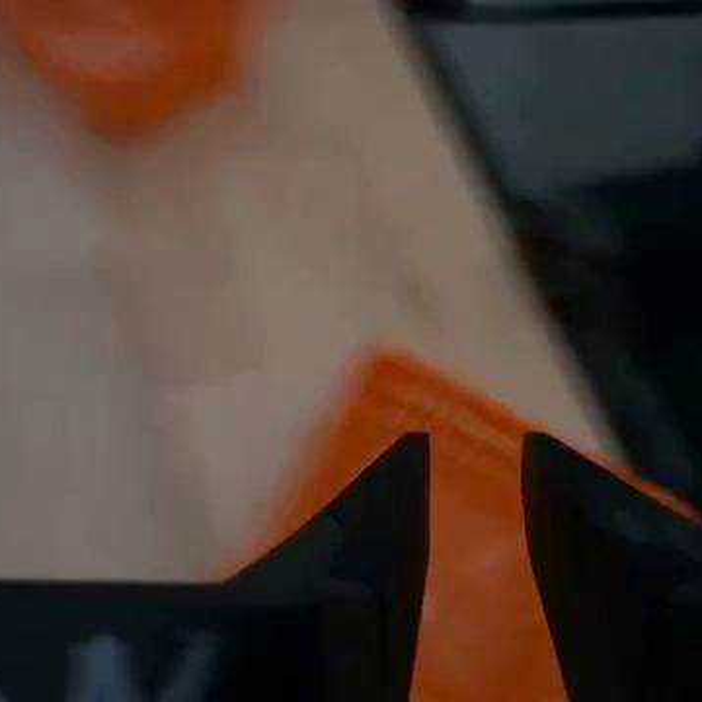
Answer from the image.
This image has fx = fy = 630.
fingertip distance (the orange basket at pixel [486, 660]): 19.9 centimeters.
